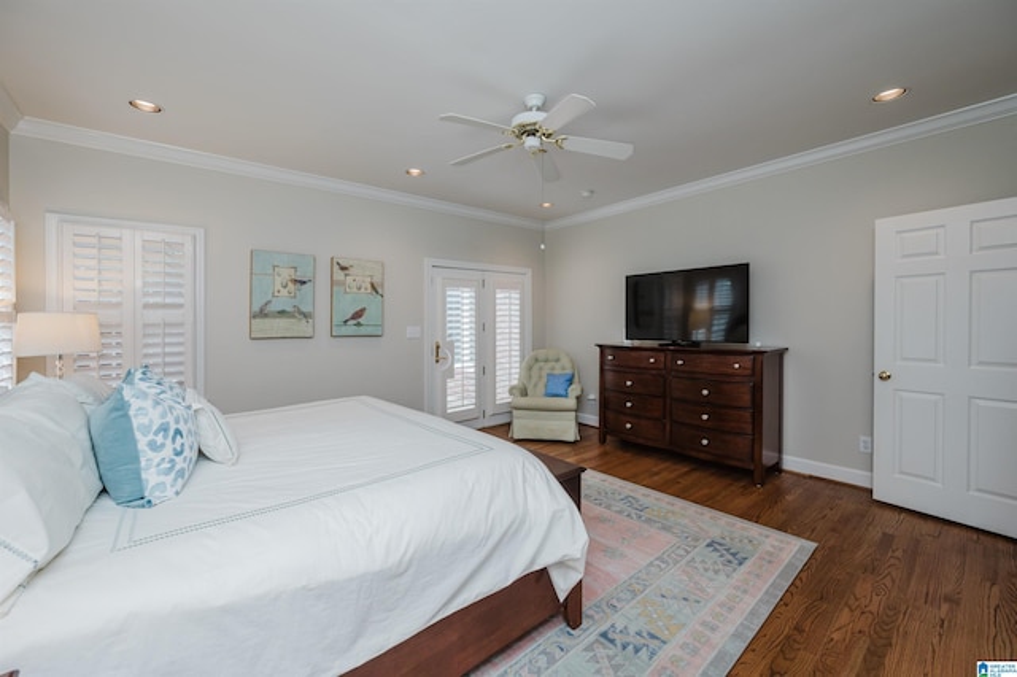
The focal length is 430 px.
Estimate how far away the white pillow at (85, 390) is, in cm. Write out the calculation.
Endpoints: (66, 375), (93, 409)
Real size ~ 18.8 cm
Apparent size = sqrt((93 - 66)**2 + (409 - 375)**2) = 43 px
Distance from the camera = focal length * real size / apparent size = 430 * 18.8 / 43 = 188.0 cm
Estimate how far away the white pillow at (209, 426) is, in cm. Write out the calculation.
Endpoints: (196, 391), (213, 461)
Real size ~ 28.7 cm
Apparent size = sqrt((213 - 196)**2 + (461 - 391)**2) = 72 px
Distance from the camera = focal length * real size / apparent size = 430 * 28.7 / 72 = 171.4 cm
